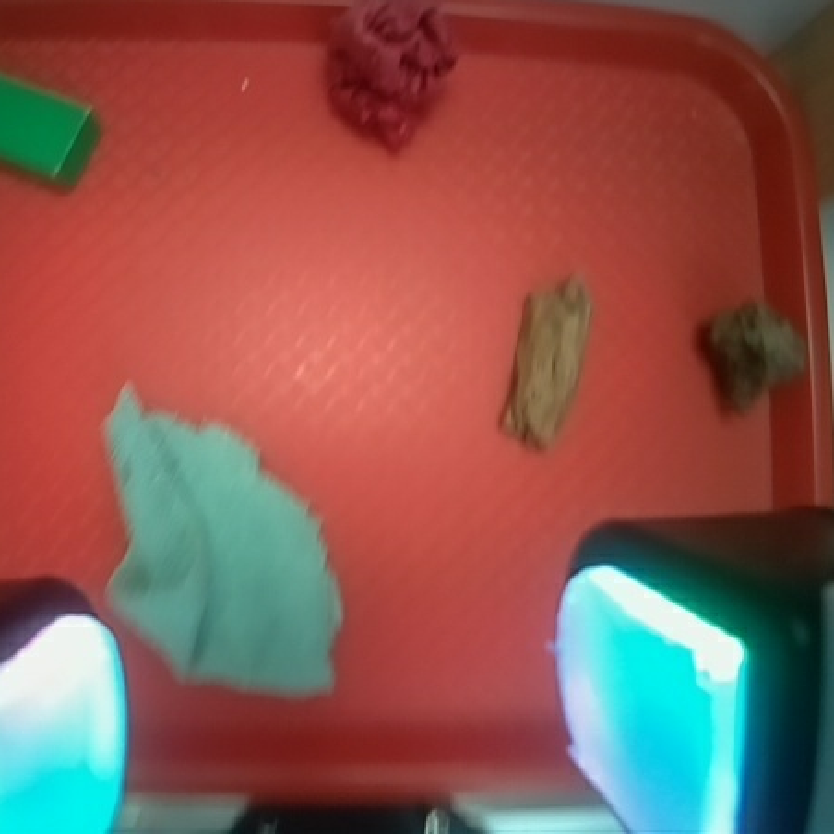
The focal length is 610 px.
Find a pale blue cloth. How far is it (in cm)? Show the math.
Position in the image: (222, 550)
Edges: (223, 427), (226, 686)
Span in pixels = √((226 - 223)² + (686 - 427)²) = 259 px
Physical span ≈ 9.0 cm
Distance = focal length × physical span / span in pixels = 610 × 9.0 / 259 = 21.2 cm
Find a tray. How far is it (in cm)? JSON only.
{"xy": [340, 316], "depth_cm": 23.3}
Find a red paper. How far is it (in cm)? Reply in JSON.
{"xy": [390, 65], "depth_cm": 20.6}
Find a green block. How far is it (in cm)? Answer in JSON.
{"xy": [11, 124], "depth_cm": 22.1}
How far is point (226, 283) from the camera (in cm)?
23.1
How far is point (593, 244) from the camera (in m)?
0.243
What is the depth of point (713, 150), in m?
0.251
